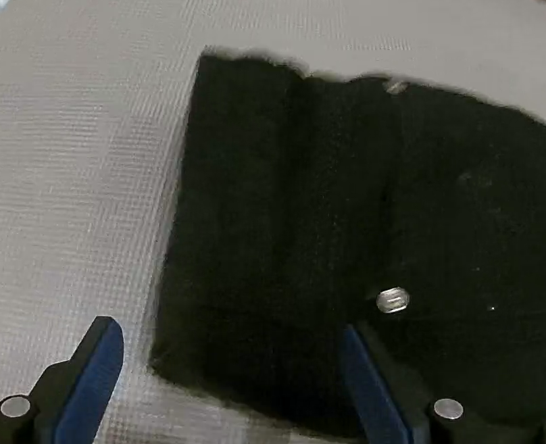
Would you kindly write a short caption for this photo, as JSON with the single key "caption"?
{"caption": "A gripper reaching toward a dark garment with shiny metal buttons"}
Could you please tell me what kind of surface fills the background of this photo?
A pale, finely textured surface
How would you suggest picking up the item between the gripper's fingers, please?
Pinch the fabric gently at an edge
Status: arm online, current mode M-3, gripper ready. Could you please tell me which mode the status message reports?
The status message reports mode M-3.
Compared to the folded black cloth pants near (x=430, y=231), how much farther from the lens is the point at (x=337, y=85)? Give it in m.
Roughly 0.027 m.
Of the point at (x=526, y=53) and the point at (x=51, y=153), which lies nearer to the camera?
I'd say the point at (x=51, y=153).
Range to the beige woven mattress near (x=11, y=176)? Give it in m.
The camera is 0.203 m from the beige woven mattress near (x=11, y=176).
